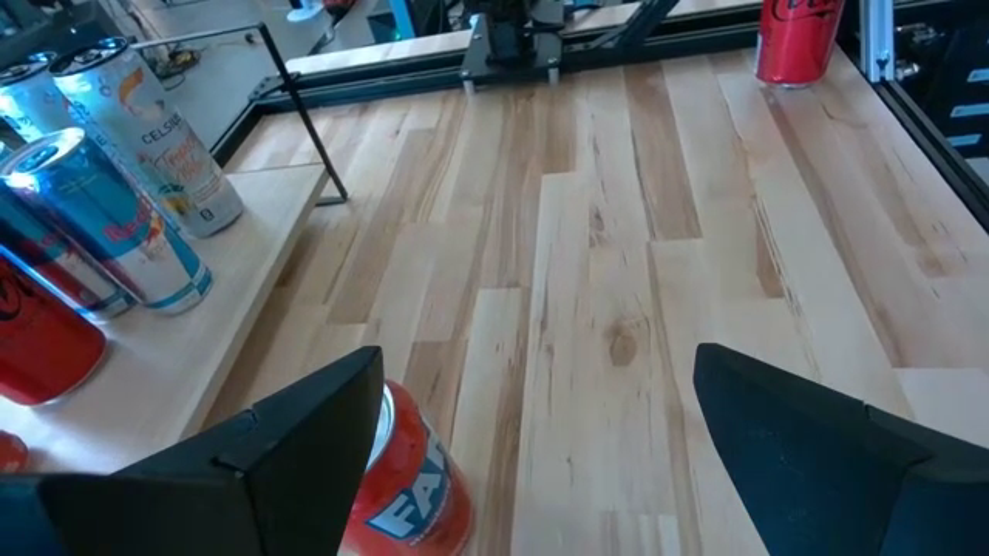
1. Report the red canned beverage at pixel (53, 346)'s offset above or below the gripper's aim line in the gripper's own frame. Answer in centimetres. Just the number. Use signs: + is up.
-9.8
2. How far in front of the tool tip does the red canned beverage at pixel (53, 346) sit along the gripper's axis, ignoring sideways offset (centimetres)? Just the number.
20.0
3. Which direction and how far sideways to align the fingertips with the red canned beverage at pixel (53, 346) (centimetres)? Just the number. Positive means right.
-30.8
